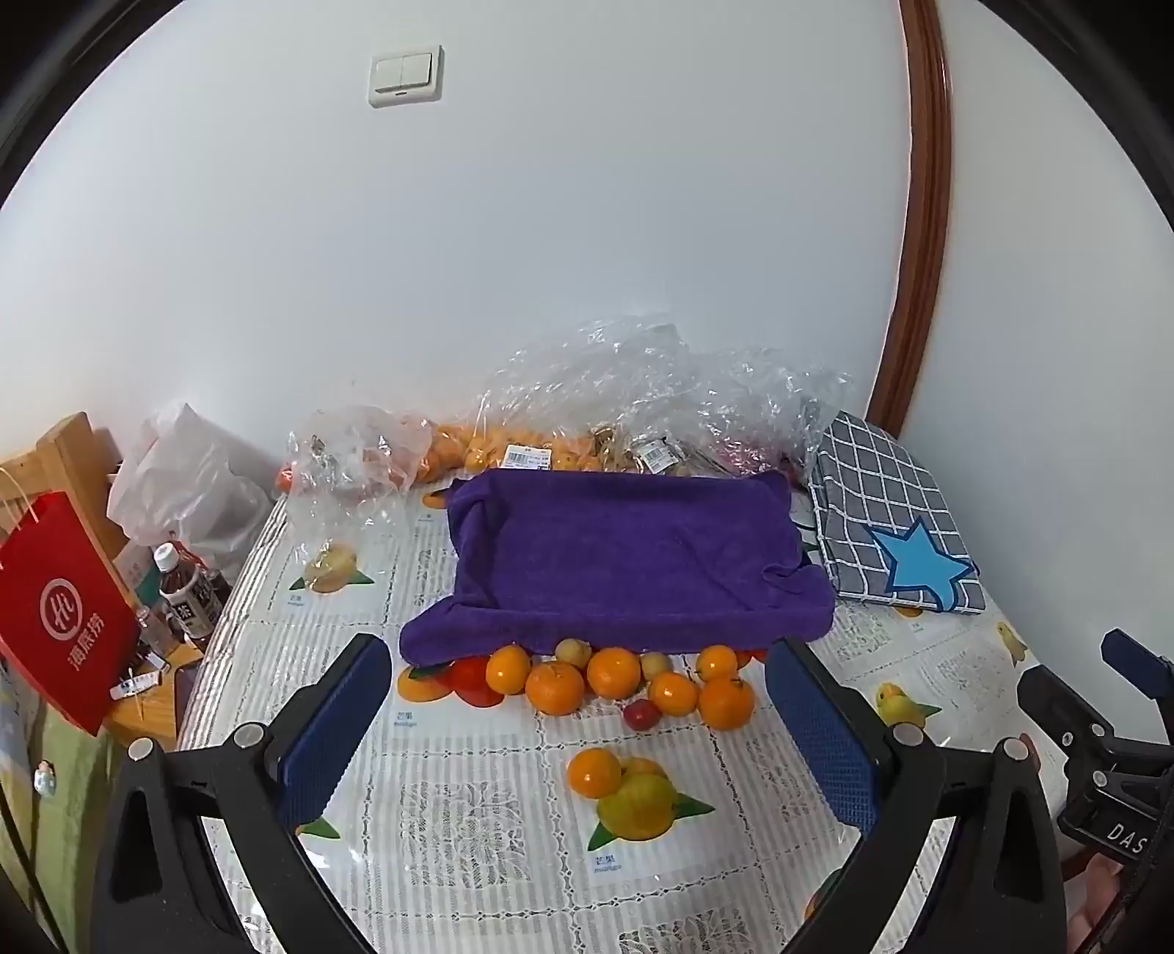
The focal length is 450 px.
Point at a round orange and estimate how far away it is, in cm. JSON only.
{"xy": [613, 671], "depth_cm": 30.8}
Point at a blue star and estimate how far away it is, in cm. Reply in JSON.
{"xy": [919, 564], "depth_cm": 41.9}
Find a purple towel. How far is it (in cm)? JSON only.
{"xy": [637, 561], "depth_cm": 43.7}
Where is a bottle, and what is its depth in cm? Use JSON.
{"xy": [202, 607], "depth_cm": 36.5}
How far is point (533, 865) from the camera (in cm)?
20.8
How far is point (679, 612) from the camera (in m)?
0.387
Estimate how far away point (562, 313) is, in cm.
55.5
